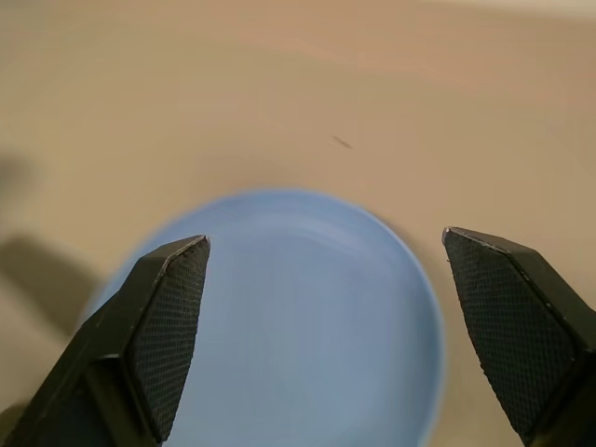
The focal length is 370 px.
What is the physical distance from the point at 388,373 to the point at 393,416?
0.065ft

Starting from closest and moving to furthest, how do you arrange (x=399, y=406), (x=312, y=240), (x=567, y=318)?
(x=567, y=318) < (x=399, y=406) < (x=312, y=240)

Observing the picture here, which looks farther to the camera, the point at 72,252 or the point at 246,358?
the point at 72,252

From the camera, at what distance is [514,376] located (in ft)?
0.24

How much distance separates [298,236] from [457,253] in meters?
0.15

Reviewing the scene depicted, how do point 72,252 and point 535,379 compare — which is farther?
point 72,252

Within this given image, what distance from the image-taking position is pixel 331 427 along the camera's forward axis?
0.17 m

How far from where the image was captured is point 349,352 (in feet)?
0.63

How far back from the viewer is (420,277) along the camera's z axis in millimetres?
204

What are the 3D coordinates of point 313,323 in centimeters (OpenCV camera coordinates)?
(1.2, 5.5, 20.4)

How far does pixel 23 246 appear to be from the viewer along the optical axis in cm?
28.1

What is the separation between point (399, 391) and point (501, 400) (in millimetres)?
110

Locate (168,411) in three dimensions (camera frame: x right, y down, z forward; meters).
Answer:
(-0.024, 0.037, 0.072)

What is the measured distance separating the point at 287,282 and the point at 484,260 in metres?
0.15

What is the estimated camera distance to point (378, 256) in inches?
8.68

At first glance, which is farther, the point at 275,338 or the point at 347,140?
the point at 347,140

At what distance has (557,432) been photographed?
0.206 ft

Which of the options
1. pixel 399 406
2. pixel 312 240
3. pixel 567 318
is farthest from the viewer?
pixel 312 240

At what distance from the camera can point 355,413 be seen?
0.577 feet

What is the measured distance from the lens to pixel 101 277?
248 mm

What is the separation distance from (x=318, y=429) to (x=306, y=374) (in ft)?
0.09

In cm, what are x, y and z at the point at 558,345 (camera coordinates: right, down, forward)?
(4.5, 2.1, 6.1)

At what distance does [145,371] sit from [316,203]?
0.19m
